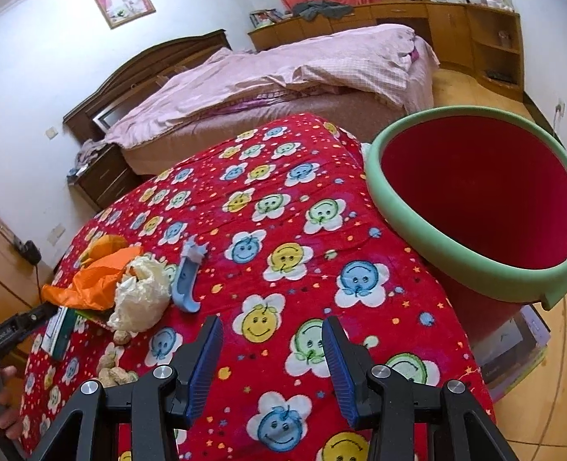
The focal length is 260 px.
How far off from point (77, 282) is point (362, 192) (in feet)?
0.96

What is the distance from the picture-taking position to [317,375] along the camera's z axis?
0.13 meters

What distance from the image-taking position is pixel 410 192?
0.30 metres

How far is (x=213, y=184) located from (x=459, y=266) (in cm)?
29.1

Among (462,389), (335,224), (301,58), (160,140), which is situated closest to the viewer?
(462,389)

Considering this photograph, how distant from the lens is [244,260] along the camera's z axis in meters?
0.21

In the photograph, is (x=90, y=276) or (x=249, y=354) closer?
(x=249, y=354)

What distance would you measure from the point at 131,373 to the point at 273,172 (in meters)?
0.25

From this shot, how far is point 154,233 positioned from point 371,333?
0.28 m

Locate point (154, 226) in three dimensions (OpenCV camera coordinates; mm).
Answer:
(-171, -8, 314)

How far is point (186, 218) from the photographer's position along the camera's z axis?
296mm

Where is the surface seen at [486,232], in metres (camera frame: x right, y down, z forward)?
(0.315, -0.005, 0.312)

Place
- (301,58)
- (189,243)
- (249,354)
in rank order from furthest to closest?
(301,58)
(189,243)
(249,354)

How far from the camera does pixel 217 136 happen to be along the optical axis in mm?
1037

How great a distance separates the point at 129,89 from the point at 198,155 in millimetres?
2154

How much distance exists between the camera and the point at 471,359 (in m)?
0.10

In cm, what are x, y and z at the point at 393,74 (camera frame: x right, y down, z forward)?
(32.1, -46.3, 60.8)

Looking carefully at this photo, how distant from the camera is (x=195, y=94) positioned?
4.638 ft

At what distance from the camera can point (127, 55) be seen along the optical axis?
5.520 ft

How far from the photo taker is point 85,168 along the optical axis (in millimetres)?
1417

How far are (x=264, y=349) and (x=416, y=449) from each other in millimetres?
112

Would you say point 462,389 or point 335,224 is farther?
point 335,224

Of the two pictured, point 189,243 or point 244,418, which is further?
point 189,243
